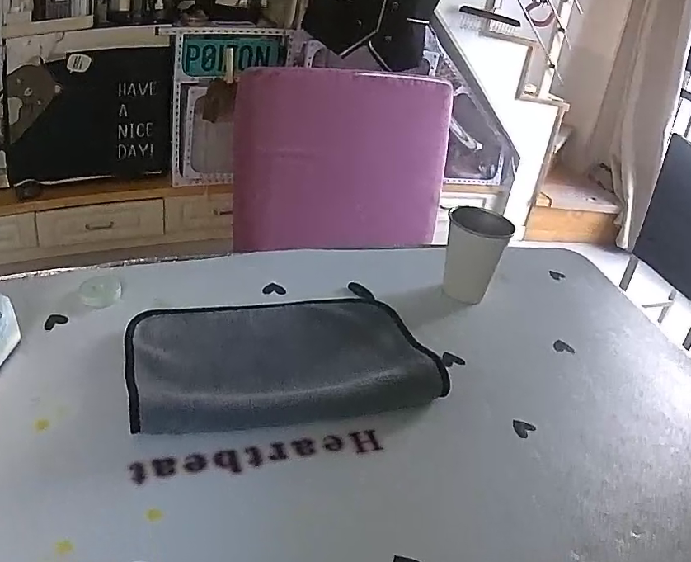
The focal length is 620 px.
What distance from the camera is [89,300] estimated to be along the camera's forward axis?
66.8 centimetres

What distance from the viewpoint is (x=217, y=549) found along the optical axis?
1.365 ft

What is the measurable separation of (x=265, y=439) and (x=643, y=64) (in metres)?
3.069

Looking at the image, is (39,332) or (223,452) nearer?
(223,452)

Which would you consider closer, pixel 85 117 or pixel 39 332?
pixel 39 332

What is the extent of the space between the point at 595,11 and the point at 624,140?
2.329 ft

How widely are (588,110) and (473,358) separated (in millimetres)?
2927

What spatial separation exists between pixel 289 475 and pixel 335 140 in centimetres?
170.5

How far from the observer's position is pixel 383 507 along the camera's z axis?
47.2cm

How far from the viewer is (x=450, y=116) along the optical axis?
7.257 feet

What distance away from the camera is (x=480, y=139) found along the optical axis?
8.340 feet

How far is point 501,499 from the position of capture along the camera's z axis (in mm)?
495

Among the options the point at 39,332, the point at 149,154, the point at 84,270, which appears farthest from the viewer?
the point at 149,154

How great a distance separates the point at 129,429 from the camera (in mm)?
510

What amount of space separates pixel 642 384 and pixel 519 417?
0.667 feet

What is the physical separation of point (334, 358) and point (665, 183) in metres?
1.659

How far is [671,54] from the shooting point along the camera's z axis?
2.655 metres

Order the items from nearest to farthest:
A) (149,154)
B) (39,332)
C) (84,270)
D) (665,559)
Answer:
(665,559)
(39,332)
(84,270)
(149,154)

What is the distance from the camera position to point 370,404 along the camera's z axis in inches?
22.27

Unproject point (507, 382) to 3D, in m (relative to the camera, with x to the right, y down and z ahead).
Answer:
(0.174, 0.106, 0.641)

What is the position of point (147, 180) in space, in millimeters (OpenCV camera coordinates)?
(-742, -405, 2241)

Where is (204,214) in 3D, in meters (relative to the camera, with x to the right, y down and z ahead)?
(-0.532, -0.267, 2.303)

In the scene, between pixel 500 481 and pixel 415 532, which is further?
pixel 500 481
